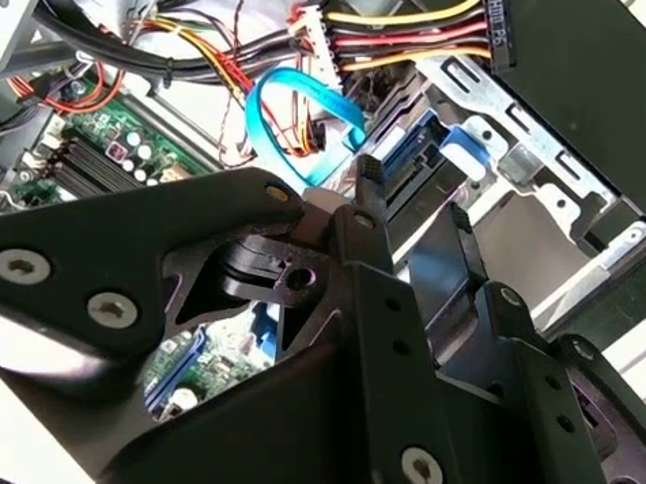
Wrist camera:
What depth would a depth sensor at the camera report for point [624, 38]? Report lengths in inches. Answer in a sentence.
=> The distance from the camera to point [624, 38] comes out to 5.6 inches.
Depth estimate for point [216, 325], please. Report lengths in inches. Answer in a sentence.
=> The photo places point [216, 325] at a depth of 15.4 inches.
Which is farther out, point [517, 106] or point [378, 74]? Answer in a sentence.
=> Of the two, point [517, 106] and point [378, 74], the farther is point [378, 74].
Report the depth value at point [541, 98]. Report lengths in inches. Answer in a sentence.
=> Seen from the camera, point [541, 98] lies at a depth of 6.0 inches.
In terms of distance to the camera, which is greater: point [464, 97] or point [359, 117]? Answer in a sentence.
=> Comparing point [464, 97] with point [359, 117], the object at greater depth is point [359, 117].
